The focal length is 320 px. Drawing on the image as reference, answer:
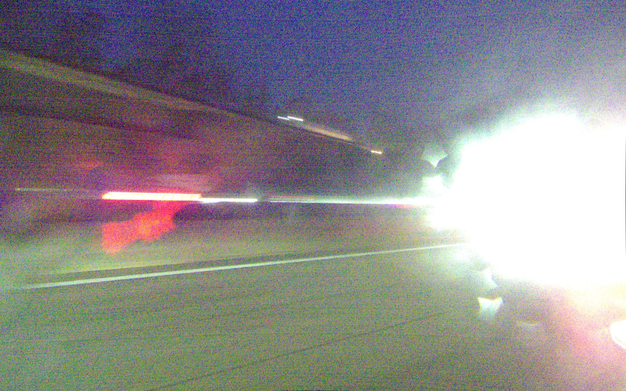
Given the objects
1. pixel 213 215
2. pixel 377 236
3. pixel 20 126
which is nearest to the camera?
pixel 213 215

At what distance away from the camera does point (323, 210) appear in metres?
11.4

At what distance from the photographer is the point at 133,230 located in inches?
271

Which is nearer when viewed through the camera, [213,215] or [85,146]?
[213,215]

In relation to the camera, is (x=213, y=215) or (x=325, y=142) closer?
(x=213, y=215)

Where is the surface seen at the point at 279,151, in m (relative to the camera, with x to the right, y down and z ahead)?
(-3.56, -4.36, 31.57)

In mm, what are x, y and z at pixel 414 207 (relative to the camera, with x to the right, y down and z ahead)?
(4423, 413, 14254)

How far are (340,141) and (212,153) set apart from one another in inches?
749

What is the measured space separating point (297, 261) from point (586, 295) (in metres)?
5.44

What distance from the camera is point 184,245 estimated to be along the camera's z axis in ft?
24.2

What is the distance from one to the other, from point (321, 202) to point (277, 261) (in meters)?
4.92

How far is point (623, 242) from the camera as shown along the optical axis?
1185 cm

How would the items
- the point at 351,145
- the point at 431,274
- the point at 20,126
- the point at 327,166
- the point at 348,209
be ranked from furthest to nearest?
the point at 351,145, the point at 327,166, the point at 20,126, the point at 348,209, the point at 431,274

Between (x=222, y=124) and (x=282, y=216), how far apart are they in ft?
63.2

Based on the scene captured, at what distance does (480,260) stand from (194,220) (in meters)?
6.97

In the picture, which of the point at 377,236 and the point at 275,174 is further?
the point at 275,174

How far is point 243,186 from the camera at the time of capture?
27207mm

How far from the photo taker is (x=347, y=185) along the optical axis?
110 ft

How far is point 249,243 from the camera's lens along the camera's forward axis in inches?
323

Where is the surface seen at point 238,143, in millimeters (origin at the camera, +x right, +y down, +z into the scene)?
(-6528, -4423, 27233)

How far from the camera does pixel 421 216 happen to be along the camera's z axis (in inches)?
480

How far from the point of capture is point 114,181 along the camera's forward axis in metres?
20.3

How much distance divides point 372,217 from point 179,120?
18387mm
